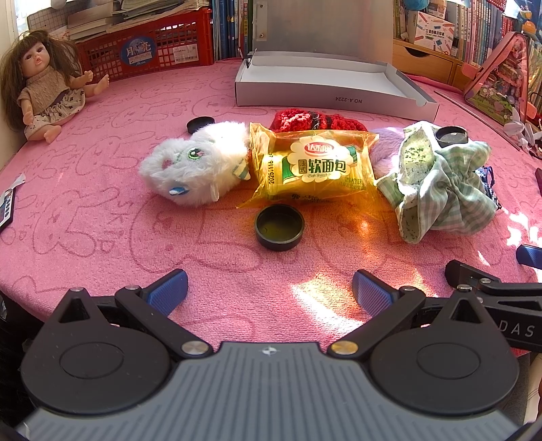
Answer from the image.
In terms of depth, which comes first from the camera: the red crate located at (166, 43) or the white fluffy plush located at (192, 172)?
The white fluffy plush
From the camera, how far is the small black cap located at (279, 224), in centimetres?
17.4cm
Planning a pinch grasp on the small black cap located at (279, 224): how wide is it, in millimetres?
33mm
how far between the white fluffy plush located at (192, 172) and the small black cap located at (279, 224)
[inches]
2.7in
